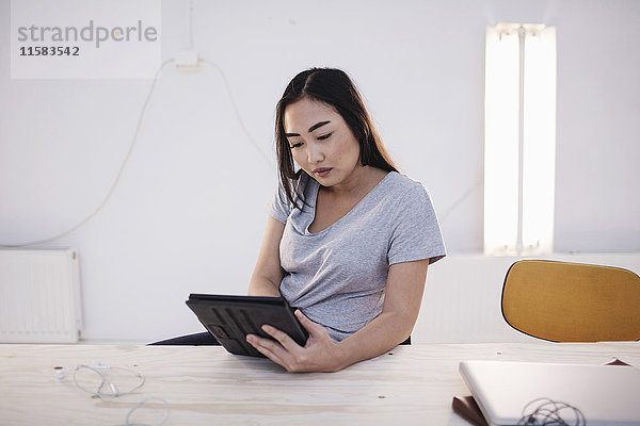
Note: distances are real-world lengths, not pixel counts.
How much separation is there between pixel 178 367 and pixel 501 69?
2073mm

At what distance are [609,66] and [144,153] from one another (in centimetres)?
234

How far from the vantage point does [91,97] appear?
263 centimetres

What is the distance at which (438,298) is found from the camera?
2.55 meters

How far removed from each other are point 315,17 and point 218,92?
60cm

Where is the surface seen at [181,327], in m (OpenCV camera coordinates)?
(-0.70, 0.58, 2.72)

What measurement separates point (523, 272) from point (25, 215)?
2.37m

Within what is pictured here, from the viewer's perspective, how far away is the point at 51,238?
269cm

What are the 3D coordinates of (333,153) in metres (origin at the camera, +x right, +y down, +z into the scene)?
(0.03, -0.14, 1.23)

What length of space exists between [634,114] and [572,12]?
595mm

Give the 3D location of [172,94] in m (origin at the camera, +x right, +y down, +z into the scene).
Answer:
(-0.73, -0.58, 2.63)

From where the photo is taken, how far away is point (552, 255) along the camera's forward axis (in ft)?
8.29

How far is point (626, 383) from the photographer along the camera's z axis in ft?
2.69

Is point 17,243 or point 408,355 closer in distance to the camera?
point 408,355

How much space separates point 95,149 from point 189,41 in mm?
709

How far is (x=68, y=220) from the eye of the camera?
2684 mm

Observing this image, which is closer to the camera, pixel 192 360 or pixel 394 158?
pixel 192 360

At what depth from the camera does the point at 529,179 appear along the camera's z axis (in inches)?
97.6

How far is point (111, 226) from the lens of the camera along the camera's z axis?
2.69 m

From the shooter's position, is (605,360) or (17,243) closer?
(605,360)

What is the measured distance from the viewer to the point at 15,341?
265 centimetres
